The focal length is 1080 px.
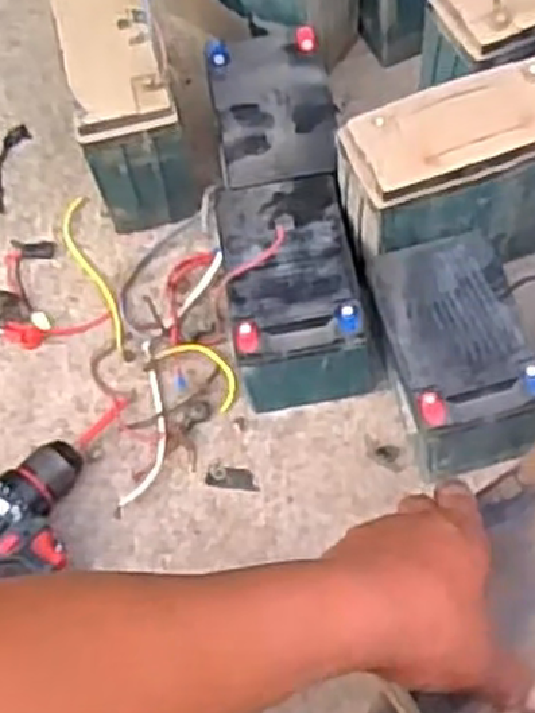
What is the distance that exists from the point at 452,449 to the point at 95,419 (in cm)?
28.9

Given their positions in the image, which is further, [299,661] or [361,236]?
[361,236]

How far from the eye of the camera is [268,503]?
2.719 feet

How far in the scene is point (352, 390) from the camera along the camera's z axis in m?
0.856

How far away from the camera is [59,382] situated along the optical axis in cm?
90.1

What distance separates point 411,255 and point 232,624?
1.501ft

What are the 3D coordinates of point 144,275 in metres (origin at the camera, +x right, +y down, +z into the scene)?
(-0.105, -0.070, 0.944)

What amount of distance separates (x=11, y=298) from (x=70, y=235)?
0.258 ft

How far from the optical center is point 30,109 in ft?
3.362

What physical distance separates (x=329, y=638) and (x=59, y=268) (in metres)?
0.595

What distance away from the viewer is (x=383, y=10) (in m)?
0.956

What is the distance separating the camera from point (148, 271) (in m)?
0.947

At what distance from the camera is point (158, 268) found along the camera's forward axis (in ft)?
3.112

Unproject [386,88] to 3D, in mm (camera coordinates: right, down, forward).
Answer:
(111, -249, 998)

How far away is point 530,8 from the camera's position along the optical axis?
821 mm

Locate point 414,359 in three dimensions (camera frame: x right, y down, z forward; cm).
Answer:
(10.4, 0.2, 76.1)

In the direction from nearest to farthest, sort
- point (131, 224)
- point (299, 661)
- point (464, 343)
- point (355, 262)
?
1. point (299, 661)
2. point (464, 343)
3. point (355, 262)
4. point (131, 224)

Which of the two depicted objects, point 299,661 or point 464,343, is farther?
point 464,343

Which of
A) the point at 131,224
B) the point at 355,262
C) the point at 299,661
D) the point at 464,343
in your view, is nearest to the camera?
the point at 299,661

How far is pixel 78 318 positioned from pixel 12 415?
0.327ft

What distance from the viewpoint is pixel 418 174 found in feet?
2.495

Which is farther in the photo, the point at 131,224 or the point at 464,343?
the point at 131,224

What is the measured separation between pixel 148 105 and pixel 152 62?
0.032 metres
